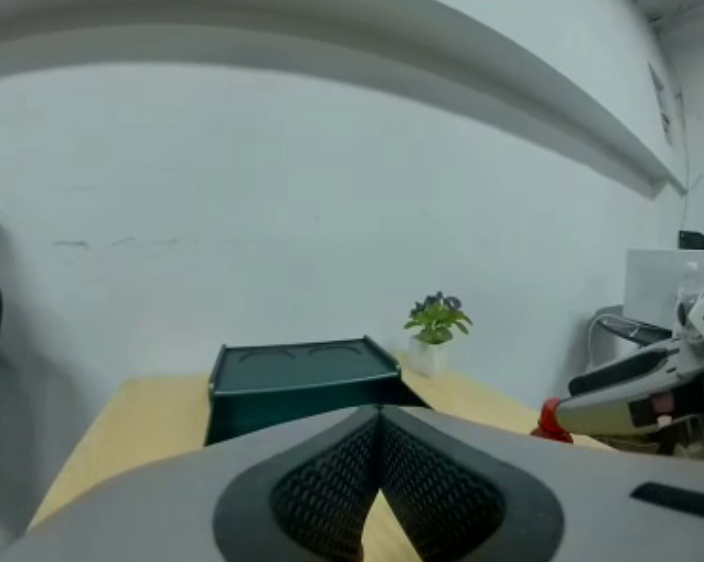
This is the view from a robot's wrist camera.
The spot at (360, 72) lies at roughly 55 centimetres from the camera.
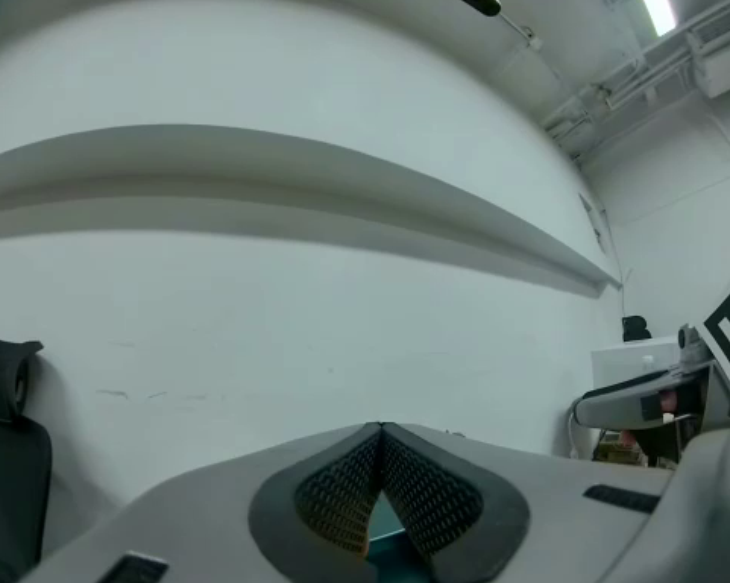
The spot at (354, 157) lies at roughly 49 centimetres from the camera.
